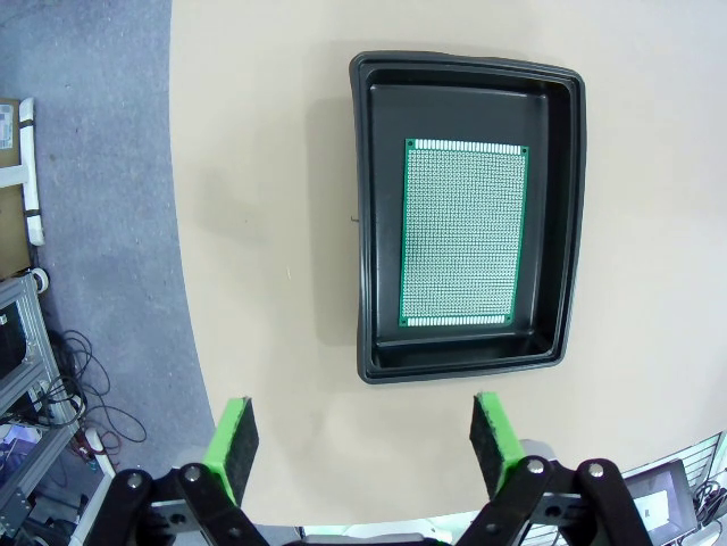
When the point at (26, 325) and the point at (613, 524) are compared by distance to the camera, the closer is the point at (613, 524).
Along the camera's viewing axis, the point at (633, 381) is 30.6 centimetres out.
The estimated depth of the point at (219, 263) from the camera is 24.8 centimetres.
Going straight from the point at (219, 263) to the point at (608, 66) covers 29.6 centimetres.
